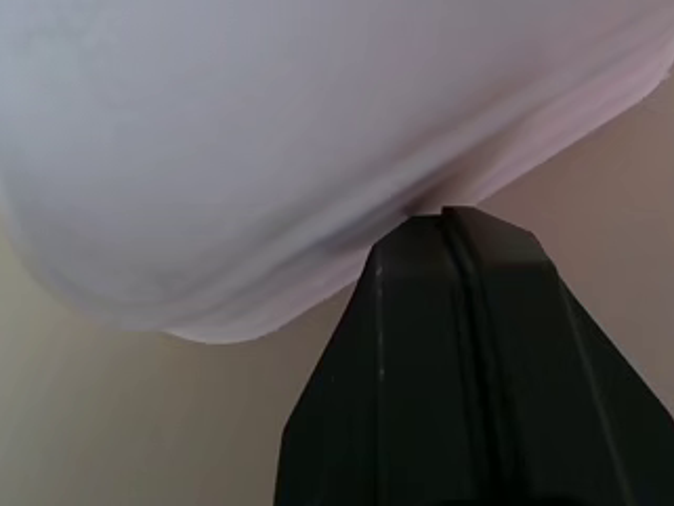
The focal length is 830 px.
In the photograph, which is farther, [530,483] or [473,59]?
[473,59]

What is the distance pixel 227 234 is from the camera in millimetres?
82

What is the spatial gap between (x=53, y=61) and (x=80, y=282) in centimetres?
2.4

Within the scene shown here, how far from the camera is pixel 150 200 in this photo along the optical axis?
0.08 meters

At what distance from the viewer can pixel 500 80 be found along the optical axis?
0.264 feet

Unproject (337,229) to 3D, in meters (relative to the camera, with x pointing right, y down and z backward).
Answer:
(0.000, -0.002, -0.084)

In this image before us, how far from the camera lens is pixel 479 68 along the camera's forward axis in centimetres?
8.1

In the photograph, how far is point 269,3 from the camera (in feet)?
0.28

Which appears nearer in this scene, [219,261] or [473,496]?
[473,496]

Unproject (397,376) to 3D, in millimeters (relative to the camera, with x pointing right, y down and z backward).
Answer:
(5, 9, -64)

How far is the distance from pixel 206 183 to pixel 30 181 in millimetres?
18

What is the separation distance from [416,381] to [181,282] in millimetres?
28

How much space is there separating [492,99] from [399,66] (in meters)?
0.01

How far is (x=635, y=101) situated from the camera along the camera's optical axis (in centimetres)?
9.9

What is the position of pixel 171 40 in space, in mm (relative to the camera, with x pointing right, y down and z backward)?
(-18, -23, -87)

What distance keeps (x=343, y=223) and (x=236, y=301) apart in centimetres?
1.4

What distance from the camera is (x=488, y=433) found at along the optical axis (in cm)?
6.2

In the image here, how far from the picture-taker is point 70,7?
0.294ft

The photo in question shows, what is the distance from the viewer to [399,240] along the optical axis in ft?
0.27

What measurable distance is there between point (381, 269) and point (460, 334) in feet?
0.04
